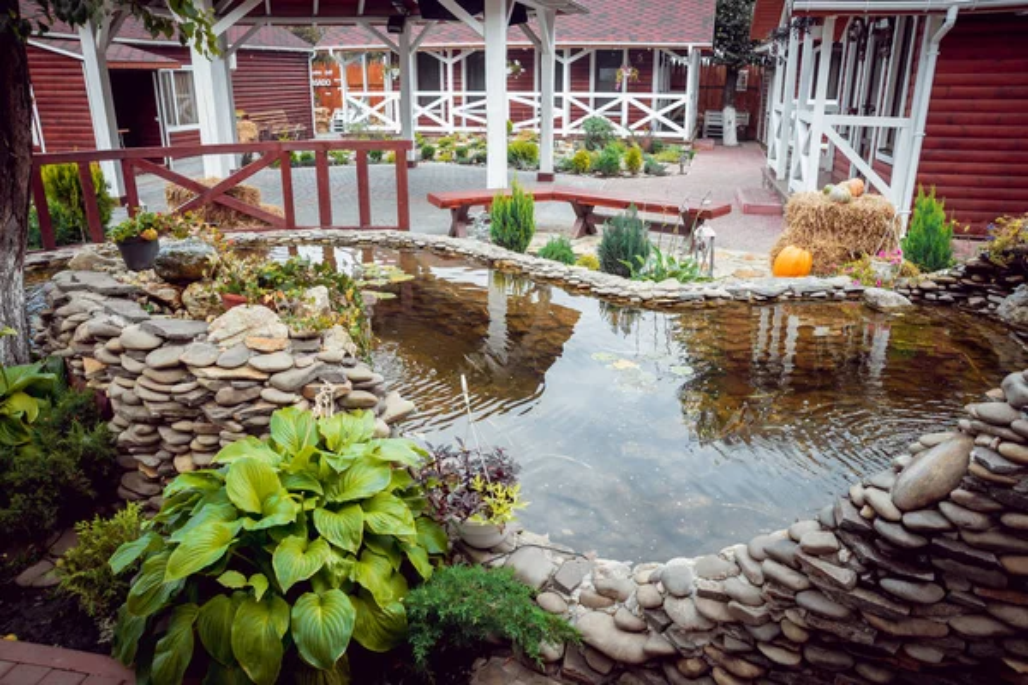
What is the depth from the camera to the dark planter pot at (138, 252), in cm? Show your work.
Opposite edges: (116, 244), (159, 244)
Physical size across the view ~ 37.0 cm
Apparent size = 159 - 116 = 43 px
Focal length ~ 750 px
Distance = focal length * physical size / apparent size = 750 * 37.0 / 43 = 645.3 cm
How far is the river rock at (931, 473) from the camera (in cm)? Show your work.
Opposite edges: (890, 493), (973, 444)
Physical size across the view ~ 33.1 cm
Apparent size = sqrt((973 - 890)**2 + (493 - 444)**2) = 96 px
Distance = focal length * physical size / apparent size = 750 * 33.1 / 96 = 258.6 cm
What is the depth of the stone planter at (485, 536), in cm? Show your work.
Opposite edges: (456, 531), (506, 537)
Physical size across the view ~ 21.8 cm
Apparent size = sqrt((506 - 456)**2 + (537 - 531)**2) = 50 px
Distance = focal length * physical size / apparent size = 750 * 21.8 / 50 = 327.0 cm
